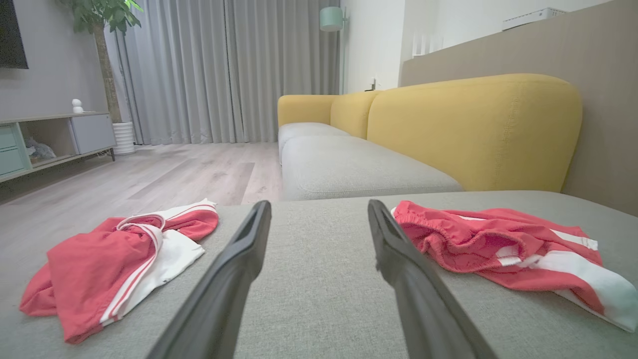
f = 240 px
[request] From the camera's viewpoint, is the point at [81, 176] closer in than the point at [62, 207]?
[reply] No.
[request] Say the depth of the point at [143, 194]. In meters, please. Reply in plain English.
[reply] I'd say 1.64 m.
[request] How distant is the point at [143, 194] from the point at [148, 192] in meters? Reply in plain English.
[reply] About 0.04 m apart.
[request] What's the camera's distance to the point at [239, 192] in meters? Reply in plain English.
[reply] It's 1.67 m away.
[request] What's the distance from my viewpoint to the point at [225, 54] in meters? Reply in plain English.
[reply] I'd say 3.35 m.
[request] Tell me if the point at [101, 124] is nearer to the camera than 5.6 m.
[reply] Yes.
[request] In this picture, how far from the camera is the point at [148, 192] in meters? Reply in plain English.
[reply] It's 1.67 m away.
